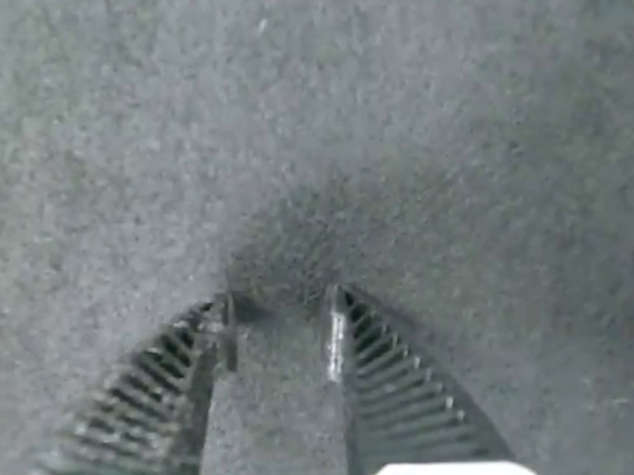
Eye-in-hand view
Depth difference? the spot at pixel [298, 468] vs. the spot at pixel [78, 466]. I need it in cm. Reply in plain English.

Seen from the camera, the spot at pixel [298, 468] lies further off than the spot at pixel [78, 466] by about 5.8 cm.

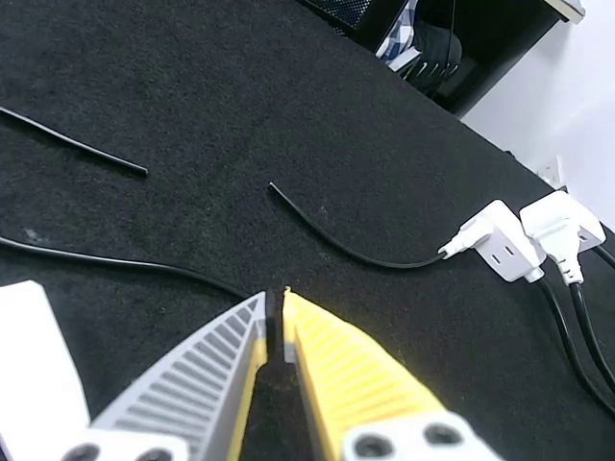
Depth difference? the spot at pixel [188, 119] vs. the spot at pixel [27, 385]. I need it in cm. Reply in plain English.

Seen from the camera, the spot at pixel [188, 119] lies further off than the spot at pixel [27, 385] by about 12.1 cm.

